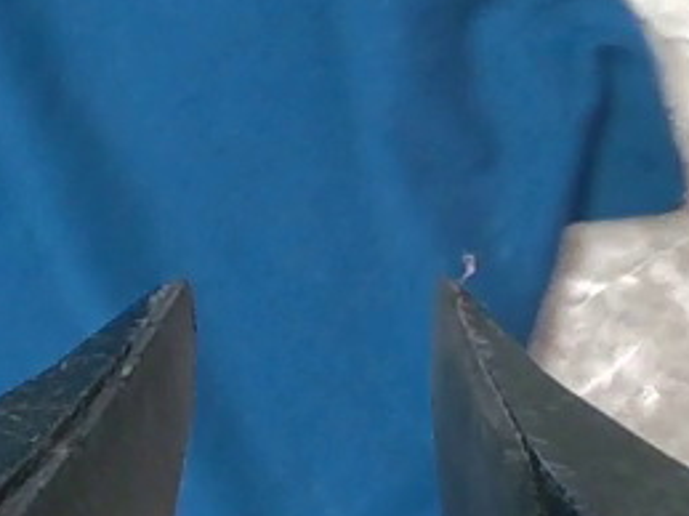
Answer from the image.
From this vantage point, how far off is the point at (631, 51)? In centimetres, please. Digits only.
27.7

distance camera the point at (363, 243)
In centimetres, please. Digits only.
30.2

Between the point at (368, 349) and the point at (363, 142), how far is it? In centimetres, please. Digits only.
6.2

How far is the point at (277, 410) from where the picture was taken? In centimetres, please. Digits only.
31.8

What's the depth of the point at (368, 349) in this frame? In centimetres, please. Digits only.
31.0

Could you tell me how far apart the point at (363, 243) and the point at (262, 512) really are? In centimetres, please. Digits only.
9.1

